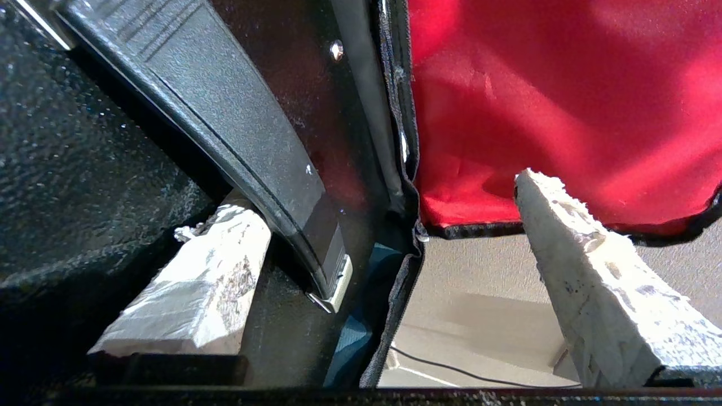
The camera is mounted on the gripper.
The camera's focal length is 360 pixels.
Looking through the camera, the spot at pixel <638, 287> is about 6.9 centimetres away.
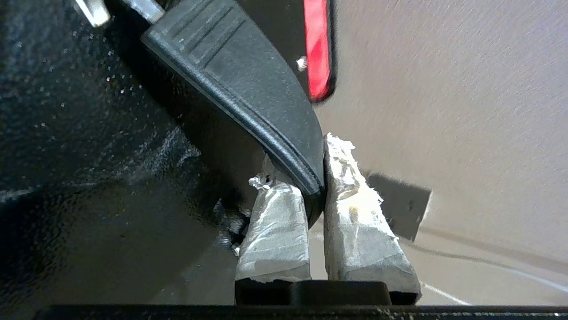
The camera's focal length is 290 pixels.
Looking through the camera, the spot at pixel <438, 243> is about 47.9 centimetres away.
